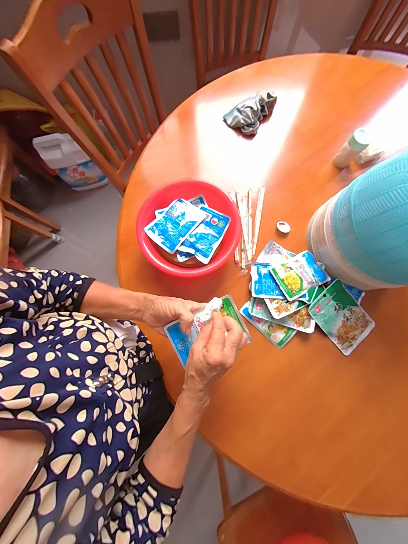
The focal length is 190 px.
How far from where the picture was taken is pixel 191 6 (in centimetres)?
79.8

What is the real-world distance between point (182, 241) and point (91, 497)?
39.4 cm

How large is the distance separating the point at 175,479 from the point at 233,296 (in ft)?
1.081

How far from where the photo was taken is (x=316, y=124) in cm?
58.4

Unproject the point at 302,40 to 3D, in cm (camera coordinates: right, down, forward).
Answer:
(69.7, -164.7, 136.8)

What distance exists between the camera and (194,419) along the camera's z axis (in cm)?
27.4

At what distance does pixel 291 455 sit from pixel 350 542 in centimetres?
61.1

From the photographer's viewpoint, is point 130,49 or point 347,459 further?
point 130,49

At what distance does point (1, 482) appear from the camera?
0.135 metres

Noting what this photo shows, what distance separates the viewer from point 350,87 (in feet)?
2.046

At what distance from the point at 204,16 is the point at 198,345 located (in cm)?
134.4

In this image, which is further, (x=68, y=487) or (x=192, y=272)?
(x=192, y=272)

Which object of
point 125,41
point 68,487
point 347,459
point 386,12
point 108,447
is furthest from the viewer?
point 386,12

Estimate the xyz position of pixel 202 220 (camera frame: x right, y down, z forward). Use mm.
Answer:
(-3, -125, 465)

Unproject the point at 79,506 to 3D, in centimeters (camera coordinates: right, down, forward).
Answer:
(-11.3, 21.3, 17.5)

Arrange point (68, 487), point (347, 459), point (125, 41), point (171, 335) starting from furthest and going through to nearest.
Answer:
1. point (125, 41)
2. point (347, 459)
3. point (171, 335)
4. point (68, 487)

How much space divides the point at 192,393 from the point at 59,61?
3.006 feet

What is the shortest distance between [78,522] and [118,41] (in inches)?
40.99

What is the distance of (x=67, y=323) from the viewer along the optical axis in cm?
29.1

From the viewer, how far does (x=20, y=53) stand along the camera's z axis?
0.447 meters

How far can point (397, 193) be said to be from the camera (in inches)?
11.72

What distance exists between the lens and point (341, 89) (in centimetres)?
62.1

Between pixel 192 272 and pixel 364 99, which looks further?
pixel 364 99
